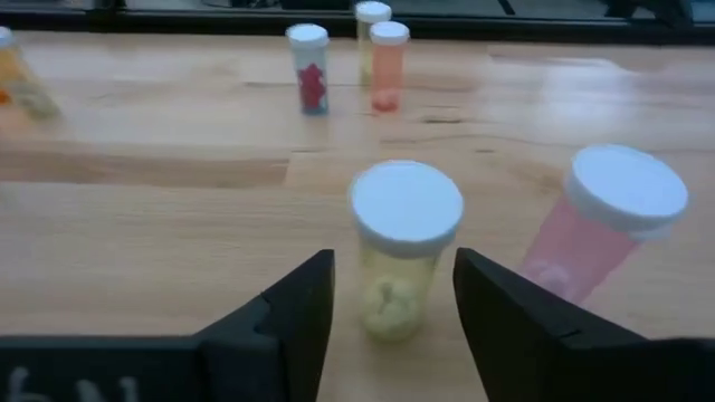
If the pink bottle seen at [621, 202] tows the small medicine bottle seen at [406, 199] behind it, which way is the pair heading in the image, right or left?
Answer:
Right
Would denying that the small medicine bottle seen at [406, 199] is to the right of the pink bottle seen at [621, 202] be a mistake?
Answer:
No
